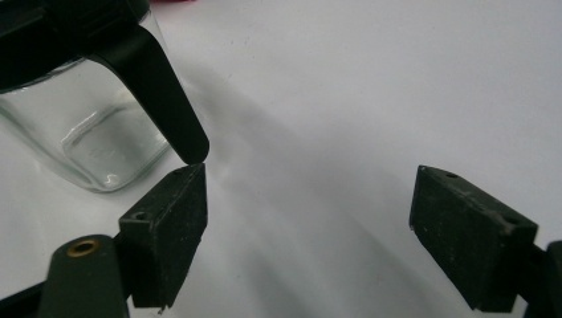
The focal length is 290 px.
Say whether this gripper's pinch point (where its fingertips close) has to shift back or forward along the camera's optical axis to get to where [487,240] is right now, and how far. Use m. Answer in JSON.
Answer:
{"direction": "back", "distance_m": 0.049}

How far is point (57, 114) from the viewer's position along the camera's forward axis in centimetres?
19.4

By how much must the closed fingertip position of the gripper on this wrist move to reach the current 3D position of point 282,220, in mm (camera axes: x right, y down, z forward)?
(-8, 22, 18)

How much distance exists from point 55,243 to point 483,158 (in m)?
0.208

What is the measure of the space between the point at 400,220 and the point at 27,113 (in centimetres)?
24.7

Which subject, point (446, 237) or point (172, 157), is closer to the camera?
point (446, 237)

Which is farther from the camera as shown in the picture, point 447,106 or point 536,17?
point 536,17

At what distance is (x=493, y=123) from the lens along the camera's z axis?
0.502 feet

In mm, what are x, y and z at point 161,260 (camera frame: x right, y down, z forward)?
(-27, 23, 64)

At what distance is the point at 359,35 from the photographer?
0.223 meters

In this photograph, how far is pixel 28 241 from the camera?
5.29 inches

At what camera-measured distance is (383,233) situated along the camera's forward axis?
12.2 cm

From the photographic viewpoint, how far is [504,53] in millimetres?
191

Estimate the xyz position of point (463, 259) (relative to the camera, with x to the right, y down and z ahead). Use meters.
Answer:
(0.045, 0.025, 0.071)

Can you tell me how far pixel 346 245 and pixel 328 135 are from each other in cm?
6.3

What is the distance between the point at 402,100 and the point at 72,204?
0.190 metres

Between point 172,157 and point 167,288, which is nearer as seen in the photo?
point 167,288

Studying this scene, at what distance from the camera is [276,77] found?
0.648ft

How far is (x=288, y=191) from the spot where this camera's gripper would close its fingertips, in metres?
0.030

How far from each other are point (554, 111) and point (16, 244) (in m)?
0.280

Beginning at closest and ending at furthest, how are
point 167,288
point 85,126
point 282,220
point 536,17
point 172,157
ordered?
point 167,288, point 282,220, point 172,157, point 85,126, point 536,17

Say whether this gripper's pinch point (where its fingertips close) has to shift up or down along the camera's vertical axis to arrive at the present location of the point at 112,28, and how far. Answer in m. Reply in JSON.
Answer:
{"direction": "up", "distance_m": 0.049}

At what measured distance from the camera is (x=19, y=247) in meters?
0.133

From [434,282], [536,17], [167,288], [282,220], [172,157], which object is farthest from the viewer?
[536,17]

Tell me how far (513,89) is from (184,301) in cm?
20.8

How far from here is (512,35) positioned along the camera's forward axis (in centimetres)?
20.3

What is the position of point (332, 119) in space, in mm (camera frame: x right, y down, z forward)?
(30, -22, 167)
